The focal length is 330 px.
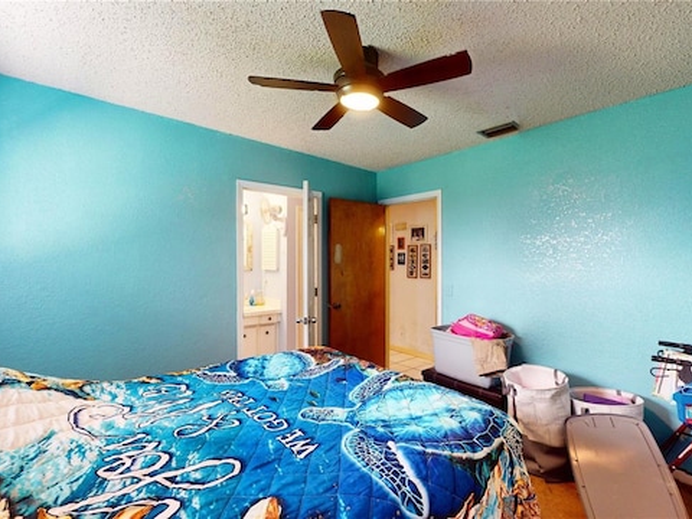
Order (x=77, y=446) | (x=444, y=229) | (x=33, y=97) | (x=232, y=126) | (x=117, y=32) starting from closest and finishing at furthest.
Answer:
(x=77, y=446)
(x=117, y=32)
(x=33, y=97)
(x=232, y=126)
(x=444, y=229)

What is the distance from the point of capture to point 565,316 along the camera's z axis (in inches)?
95.4

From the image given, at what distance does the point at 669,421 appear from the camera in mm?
1999

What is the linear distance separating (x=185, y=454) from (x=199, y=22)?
1.73 m

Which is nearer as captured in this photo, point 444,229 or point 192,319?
point 192,319

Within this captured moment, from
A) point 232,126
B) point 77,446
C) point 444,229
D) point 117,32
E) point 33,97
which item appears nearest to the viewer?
point 77,446

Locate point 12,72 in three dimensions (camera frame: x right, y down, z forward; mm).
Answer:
(-1854, -1040, 1881)

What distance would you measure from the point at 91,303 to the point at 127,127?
1205mm

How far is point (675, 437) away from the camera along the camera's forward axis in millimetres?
1791

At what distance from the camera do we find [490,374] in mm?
2468

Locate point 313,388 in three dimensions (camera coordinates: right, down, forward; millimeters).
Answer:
(-151, 623, 1577)

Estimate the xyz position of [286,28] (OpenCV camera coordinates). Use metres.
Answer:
(-0.27, -1.06, 1.51)

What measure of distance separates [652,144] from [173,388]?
314 centimetres

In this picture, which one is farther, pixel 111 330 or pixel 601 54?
pixel 111 330

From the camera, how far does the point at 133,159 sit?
2.32 metres

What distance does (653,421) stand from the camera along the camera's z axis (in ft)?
6.75

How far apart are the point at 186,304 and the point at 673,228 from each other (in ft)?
11.0

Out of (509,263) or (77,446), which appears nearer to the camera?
(77,446)

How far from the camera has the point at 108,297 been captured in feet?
7.31

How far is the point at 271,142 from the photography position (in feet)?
9.54

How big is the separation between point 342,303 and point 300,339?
0.55 metres

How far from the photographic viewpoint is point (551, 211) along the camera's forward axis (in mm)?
2490

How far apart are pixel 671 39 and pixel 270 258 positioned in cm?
356
